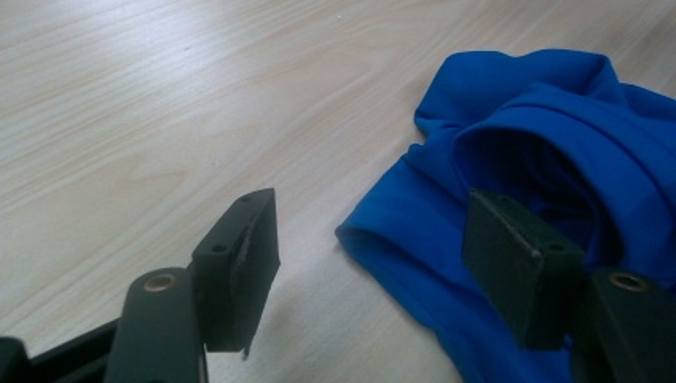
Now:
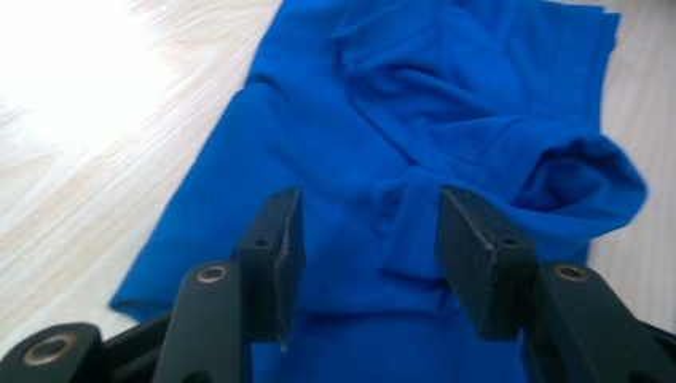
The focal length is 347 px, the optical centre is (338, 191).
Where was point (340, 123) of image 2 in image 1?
hidden
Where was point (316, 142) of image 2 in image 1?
hidden
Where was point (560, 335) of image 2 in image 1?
on the gripper
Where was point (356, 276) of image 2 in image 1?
hidden
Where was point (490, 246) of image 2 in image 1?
on the gripper
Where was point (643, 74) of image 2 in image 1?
out of view
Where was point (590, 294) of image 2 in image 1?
on the gripper
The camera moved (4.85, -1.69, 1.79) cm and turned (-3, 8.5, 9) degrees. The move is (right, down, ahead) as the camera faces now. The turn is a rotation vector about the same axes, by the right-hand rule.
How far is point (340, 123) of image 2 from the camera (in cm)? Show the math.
Match in image 1: hidden, so can't triangulate
Depth by eye ≈ 16.9 cm
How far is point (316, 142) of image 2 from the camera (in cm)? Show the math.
Match in image 1: hidden, so can't triangulate
Depth by eye ≈ 16.2 cm
